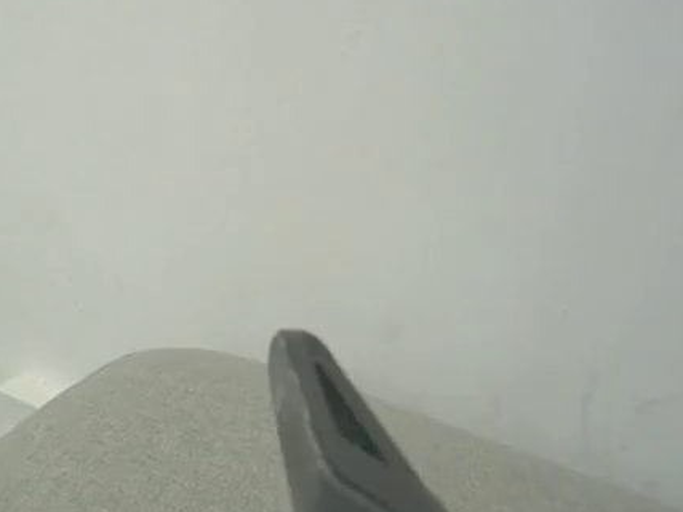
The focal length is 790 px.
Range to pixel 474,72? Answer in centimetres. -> Roughly 56.4 centimetres.
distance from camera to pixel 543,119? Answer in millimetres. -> Roughly 561 millimetres.
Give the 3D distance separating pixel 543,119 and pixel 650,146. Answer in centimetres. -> Roughly 6.4 centimetres.
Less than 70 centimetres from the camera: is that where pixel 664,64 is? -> Yes.
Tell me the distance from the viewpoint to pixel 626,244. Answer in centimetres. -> Roughly 57.4 centimetres.
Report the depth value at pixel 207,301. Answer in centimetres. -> Roughly 70.0 centimetres.
